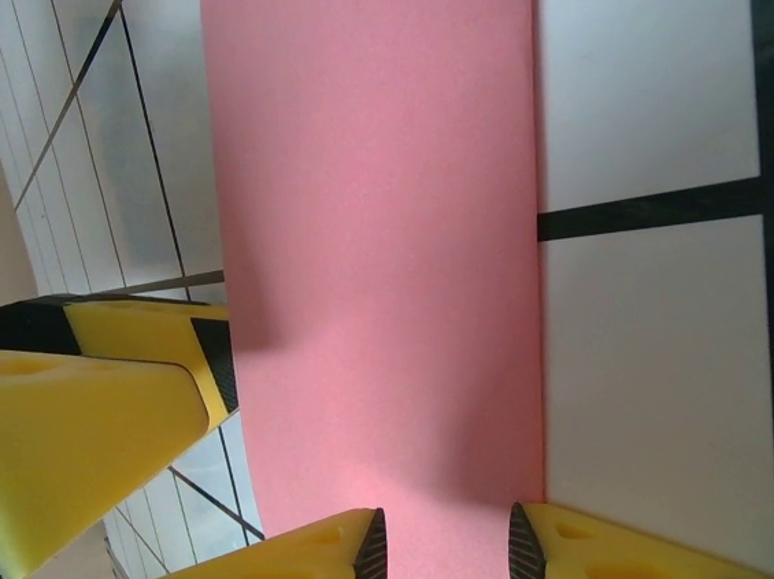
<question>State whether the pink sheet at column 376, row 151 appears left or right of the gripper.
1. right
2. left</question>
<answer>2</answer>
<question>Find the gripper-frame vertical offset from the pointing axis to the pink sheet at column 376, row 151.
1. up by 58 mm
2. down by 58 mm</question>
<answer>1</answer>
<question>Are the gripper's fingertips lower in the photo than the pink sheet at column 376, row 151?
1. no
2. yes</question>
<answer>2</answer>
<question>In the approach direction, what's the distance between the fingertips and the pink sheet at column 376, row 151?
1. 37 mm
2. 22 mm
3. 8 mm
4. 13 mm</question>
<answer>1</answer>
